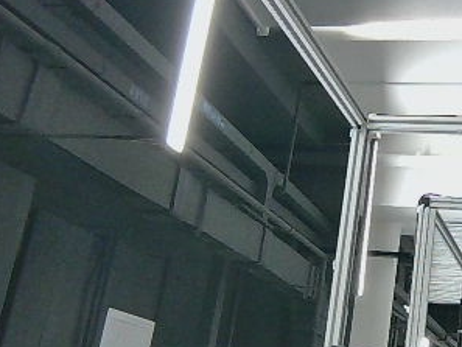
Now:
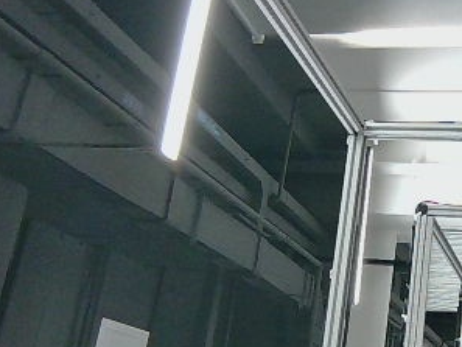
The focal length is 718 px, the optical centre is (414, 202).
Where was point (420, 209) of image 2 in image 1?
[423, 201]
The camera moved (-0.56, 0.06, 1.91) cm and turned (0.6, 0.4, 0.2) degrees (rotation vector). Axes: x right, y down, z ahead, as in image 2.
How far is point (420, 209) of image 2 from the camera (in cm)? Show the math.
In image 1: (423, 201)
Lens distortion: small
Corrected for the turn = (423, 201) rotated by (-0.6, -0.4, -0.2) degrees = (418, 208)
Parallax in x = 418 - 420 = -2 px, too small to triangulate
Estimated depth ≈ 214.9 cm
